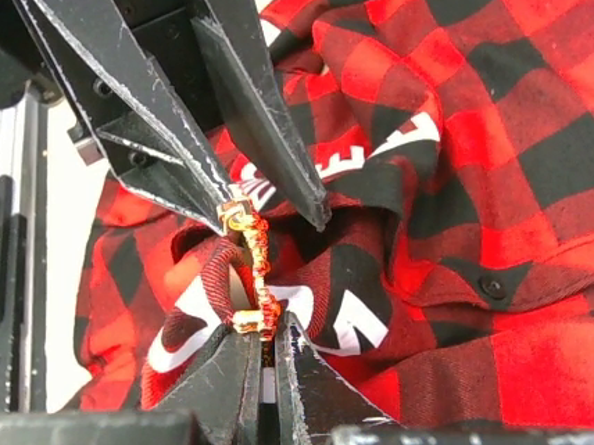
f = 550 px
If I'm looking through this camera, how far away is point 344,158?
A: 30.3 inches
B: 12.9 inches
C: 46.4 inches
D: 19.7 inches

B: 12.9 inches

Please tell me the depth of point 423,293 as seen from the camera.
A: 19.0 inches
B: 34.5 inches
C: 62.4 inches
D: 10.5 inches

D: 10.5 inches

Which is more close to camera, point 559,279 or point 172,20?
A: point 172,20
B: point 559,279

A: point 172,20

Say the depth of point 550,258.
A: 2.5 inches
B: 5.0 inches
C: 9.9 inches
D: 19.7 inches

C: 9.9 inches

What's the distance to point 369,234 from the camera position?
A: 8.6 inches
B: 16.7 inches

A: 8.6 inches

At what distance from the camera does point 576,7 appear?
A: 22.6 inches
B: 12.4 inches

B: 12.4 inches

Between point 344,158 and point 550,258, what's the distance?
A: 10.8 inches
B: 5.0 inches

B: 5.0 inches

